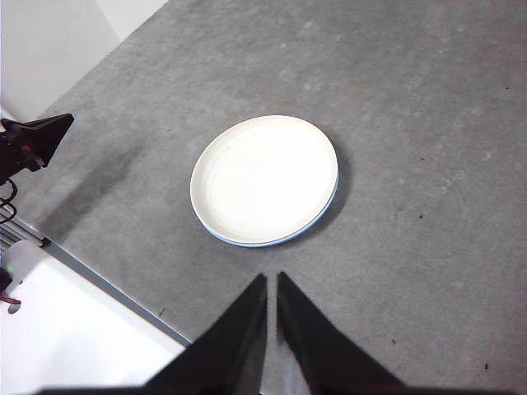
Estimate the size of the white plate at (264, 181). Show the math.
True size ≈ 20.1 cm
Edge pixels: (197, 214), (332, 147)
Size in the image = √((332 − 197)² + (214 − 147)²) = 151 px
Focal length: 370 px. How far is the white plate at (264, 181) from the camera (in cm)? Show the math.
Distance from the camera = focal length × true size / size in the image = 370 × 20.1 / 151 = 49.3 cm
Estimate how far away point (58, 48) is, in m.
1.38
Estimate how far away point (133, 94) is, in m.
0.74
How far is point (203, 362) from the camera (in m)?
0.07
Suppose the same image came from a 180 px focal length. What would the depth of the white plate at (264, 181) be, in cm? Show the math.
Distance from the camera = focal length × true size / size in the image = 180 × 20.1 / 151 = 24.0 cm
